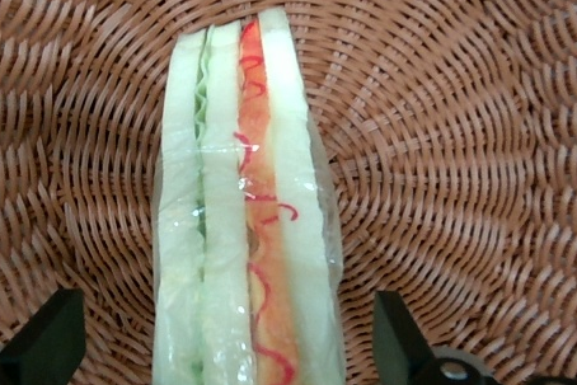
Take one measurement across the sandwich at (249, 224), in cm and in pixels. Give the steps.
True size ~ 5.2 cm
Edge pixels: (156, 224), (337, 224)
Size in pixels = 337 - 156 = 181 px
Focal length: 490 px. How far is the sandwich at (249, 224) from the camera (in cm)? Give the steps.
Distance = focal length * true size / size in pixels = 490 * 5.2 / 181 = 14.1 cm
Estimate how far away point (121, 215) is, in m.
0.225
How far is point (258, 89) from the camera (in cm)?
15.3
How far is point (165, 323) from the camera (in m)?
0.127
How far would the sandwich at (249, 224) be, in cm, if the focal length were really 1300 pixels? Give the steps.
Distance = focal length * true size / size in pixels = 1300 * 5.2 / 181 = 37.3 cm
